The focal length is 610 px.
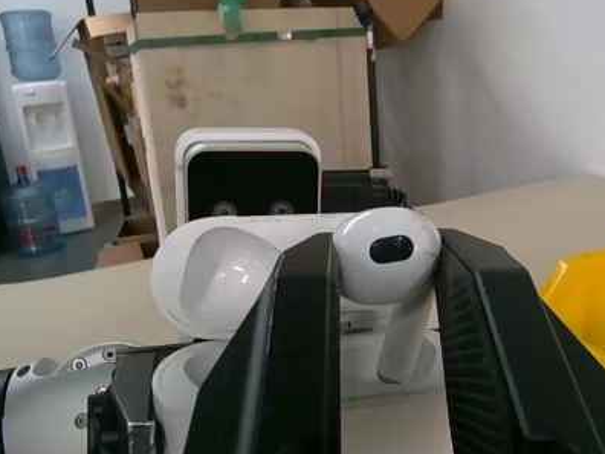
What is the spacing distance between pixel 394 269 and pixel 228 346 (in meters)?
0.033

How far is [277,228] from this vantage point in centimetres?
12.9

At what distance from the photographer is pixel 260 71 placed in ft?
3.200

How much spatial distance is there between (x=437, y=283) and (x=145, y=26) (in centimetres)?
92.1

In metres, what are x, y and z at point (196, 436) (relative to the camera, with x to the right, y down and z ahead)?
(-0.011, 0.021, 0.062)

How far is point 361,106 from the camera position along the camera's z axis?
103.9 cm

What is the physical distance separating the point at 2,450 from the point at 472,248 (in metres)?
0.213

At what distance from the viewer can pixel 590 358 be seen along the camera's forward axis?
6.4 centimetres

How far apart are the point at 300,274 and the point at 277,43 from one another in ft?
3.109

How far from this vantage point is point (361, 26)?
1.005 meters

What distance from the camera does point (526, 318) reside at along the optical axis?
0.223 ft

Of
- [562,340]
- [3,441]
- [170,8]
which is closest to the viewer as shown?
[562,340]

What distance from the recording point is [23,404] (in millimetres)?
235

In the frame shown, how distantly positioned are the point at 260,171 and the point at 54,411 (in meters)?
0.119

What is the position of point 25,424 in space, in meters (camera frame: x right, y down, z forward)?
(-0.102, 0.073, 0.232)

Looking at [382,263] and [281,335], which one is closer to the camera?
[281,335]

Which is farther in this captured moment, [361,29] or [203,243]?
[361,29]

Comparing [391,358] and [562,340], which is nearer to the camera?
[562,340]

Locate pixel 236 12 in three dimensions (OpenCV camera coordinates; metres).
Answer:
(-0.102, -0.333, 0.948)

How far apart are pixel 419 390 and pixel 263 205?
11.8cm

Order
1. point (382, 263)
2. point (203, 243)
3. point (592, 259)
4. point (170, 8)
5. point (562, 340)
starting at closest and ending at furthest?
point (562, 340) < point (382, 263) < point (203, 243) < point (592, 259) < point (170, 8)

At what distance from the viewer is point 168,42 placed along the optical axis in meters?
0.932

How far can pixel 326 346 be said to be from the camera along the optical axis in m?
0.066
